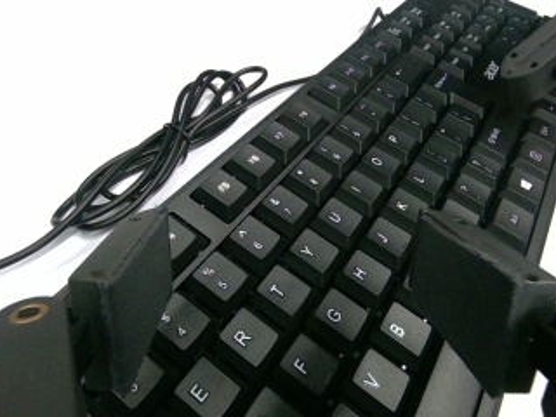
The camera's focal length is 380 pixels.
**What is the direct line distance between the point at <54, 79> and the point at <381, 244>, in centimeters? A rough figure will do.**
A string stretched from the point at <54, 79> to the point at <381, 244> would measure 19 cm.

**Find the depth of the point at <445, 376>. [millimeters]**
The point at <445, 376> sits 118 mm from the camera.

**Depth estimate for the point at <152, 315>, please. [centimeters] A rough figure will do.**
The estimated depth of the point at <152, 315> from the camera is 8 cm.

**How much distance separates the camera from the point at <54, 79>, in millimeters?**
The distance from the camera to the point at <54, 79> is 197 mm.

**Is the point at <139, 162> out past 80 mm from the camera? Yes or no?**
Yes

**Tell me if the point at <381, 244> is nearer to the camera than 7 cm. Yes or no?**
No

